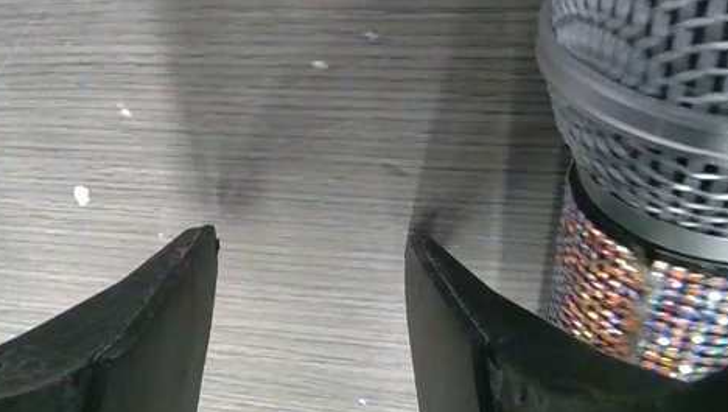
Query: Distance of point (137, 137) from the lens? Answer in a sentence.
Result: Its depth is about 14.3 cm.
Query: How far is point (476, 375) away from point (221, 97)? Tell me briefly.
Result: Around 8.0 cm, point to point.
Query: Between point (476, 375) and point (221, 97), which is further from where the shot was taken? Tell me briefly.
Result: Probably point (221, 97).
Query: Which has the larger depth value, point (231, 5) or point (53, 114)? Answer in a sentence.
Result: Point (53, 114) is the farther one.
